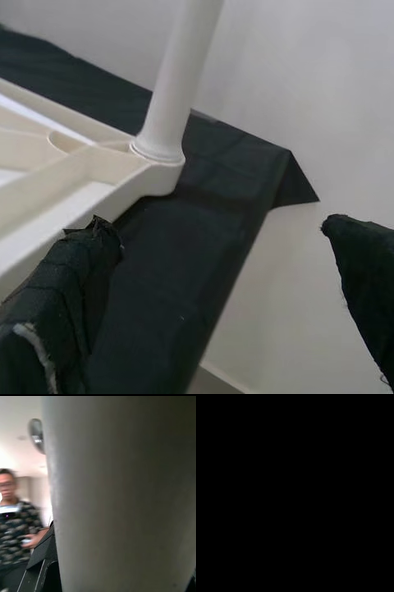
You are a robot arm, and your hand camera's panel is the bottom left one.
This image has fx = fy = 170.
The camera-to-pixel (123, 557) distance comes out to 0.059 metres.
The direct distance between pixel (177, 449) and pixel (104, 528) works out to 0.034 metres.
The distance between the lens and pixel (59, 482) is 0.060 metres.
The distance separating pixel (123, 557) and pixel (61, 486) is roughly 0.034 metres.
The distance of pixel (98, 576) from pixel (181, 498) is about 0.041 metres.
